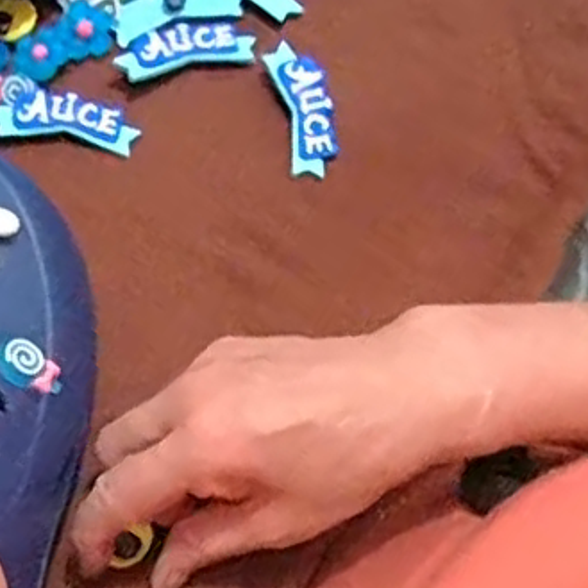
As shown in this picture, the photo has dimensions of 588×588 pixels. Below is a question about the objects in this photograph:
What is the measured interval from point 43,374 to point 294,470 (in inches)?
3.65

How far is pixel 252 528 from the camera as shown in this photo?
336 millimetres

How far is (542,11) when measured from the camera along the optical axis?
492 mm

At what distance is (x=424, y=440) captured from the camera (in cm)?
33.2

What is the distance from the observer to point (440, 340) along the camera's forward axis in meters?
0.343

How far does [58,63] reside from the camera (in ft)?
1.468

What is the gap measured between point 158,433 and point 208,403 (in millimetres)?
28

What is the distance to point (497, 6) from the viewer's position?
1.604 ft

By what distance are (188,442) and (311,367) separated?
0.050 metres

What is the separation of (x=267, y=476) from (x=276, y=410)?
22mm

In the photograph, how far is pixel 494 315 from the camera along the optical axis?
354mm

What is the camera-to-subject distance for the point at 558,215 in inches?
17.43

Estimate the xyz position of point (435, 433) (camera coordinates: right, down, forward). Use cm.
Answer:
(4.6, 4.6, 33.2)

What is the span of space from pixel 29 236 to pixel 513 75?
22.7 centimetres

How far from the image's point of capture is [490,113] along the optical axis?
45.7 cm

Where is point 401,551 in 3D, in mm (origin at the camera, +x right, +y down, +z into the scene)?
(40, 96, 372)

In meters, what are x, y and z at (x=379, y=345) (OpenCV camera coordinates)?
(0.029, 0.018, 0.345)

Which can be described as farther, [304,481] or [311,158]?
[311,158]

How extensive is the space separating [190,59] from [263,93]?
36mm

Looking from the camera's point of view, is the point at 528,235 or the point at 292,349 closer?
the point at 292,349

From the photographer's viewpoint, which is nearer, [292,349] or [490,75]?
[292,349]
